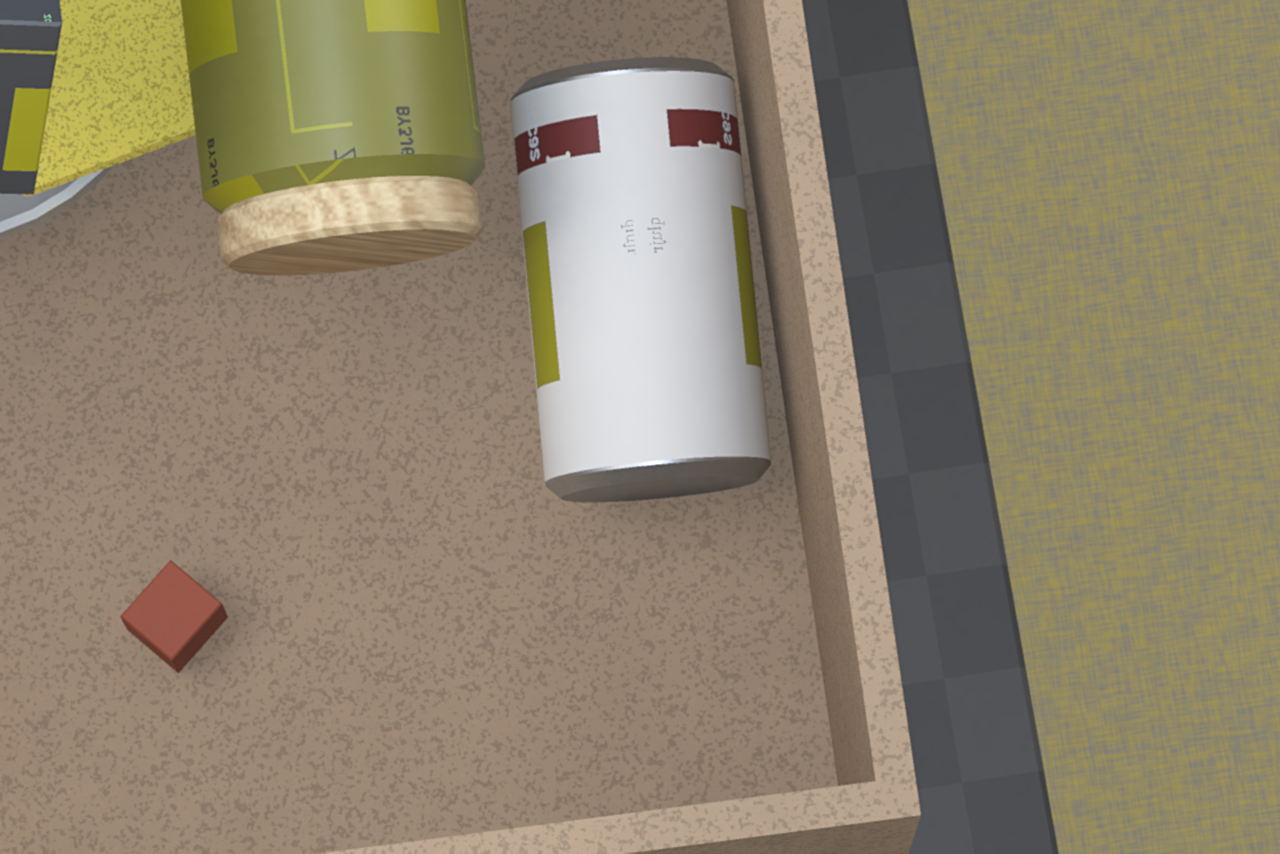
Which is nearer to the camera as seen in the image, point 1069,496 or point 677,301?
point 677,301

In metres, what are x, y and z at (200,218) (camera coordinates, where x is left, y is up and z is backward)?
(0.133, 0.063, -1.449)

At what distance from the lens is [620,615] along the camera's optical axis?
1.419 meters

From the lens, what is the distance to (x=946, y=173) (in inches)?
93.52

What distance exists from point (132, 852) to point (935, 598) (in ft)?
0.814

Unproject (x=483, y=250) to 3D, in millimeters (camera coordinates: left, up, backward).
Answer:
(47, 53, -1446)

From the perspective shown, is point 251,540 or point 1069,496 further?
point 1069,496

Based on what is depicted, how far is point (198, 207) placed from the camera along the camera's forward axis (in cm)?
145.0

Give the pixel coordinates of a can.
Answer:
[639,280]

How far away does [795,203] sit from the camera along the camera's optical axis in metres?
1.275

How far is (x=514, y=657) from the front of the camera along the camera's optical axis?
1.416 m

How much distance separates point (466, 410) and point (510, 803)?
0.120 m

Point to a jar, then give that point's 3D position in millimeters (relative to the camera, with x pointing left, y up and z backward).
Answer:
(335,131), at (83, 81, -1308)

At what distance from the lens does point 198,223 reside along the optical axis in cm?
144.9

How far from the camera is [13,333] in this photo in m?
1.441

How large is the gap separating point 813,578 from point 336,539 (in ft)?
0.472

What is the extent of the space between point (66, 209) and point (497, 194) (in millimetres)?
130

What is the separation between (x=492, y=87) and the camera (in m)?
1.459

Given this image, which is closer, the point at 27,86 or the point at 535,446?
the point at 27,86
